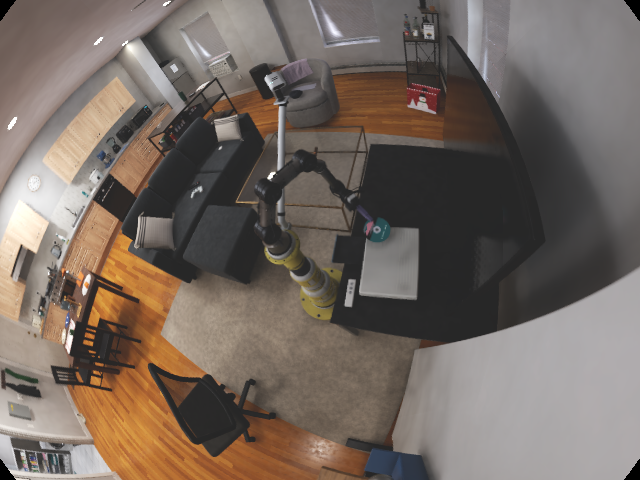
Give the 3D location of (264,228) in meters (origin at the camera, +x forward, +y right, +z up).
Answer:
(0.906, -0.220, 0.046)

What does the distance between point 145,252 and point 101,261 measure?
2809mm

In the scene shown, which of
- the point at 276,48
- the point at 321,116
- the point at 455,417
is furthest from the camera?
the point at 276,48

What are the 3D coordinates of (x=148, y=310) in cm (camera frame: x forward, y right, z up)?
(226.1, -212.8, -87.5)

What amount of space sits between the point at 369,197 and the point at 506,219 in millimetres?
883

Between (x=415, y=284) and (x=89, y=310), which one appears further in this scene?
(x=89, y=310)

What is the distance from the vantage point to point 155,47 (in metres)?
3.195

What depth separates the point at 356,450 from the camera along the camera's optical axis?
1169mm

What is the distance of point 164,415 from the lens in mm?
1575

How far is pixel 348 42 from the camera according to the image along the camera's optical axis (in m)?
3.084

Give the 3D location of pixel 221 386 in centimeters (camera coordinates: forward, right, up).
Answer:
(159.0, -83.7, -124.4)

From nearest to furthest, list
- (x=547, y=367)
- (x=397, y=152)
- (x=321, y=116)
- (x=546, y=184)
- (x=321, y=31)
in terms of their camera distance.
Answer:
(x=547, y=367) → (x=546, y=184) → (x=397, y=152) → (x=321, y=116) → (x=321, y=31)

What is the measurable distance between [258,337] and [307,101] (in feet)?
8.666

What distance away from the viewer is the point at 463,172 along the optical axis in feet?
2.381

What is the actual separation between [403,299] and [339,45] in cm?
423.8

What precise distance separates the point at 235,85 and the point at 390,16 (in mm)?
3595

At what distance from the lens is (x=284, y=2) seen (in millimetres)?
2420

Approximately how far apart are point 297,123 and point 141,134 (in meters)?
3.427

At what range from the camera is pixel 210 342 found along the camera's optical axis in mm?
1863

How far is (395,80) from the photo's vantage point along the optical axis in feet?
10.230

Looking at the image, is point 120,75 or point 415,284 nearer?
point 415,284

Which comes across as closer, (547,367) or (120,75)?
(547,367)

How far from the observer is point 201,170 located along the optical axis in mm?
2460
